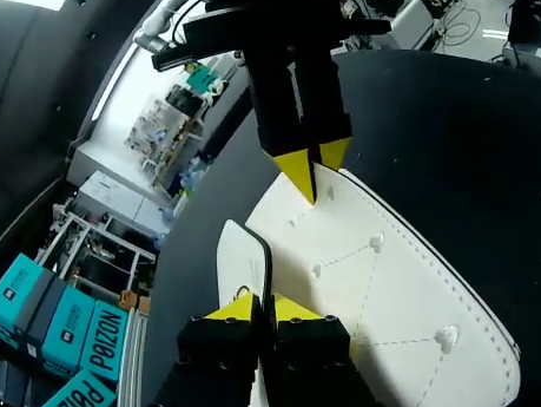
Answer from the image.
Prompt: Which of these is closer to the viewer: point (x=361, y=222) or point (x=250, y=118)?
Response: point (x=361, y=222)

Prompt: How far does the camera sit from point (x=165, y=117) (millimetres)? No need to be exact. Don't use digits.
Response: four thousand four hundred ninety-four millimetres

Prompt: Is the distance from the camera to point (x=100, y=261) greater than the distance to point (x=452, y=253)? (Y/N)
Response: Y

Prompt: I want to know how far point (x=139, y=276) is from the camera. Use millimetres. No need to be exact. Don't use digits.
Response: three thousand three hundred twelve millimetres

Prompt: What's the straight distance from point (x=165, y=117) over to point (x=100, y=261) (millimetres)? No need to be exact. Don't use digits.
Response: three thousand fifty-five millimetres

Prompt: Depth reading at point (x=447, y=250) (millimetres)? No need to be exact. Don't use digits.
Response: one hundred eight millimetres

